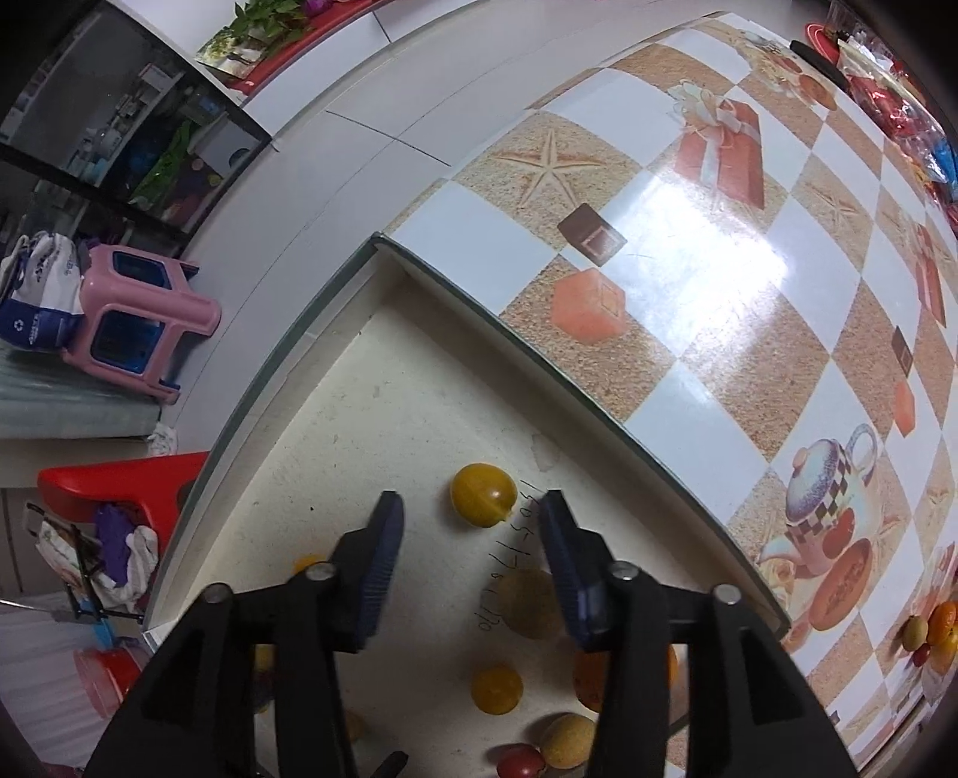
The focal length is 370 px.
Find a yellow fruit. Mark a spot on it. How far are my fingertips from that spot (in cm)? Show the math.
Where the fingertips would meet: pixel (473, 510), depth ≈ 12.9 cm
Yellow fruit: pixel (484, 492), depth ≈ 11.6 cm
Ahead = object depth - fingertip depth = 11.6 - 12.9 = -1.3 cm
Right of the fingertips ≈ 0.3 cm
Down from the fingertips ≈ -1.0 cm
Total distance = √(ahead² + right² + down²) = √((-1.3)² + 0.3² + (-1.0)²) = 1.7 cm
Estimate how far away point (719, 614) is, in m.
0.06
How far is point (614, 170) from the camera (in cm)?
13.4
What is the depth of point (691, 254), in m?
0.13
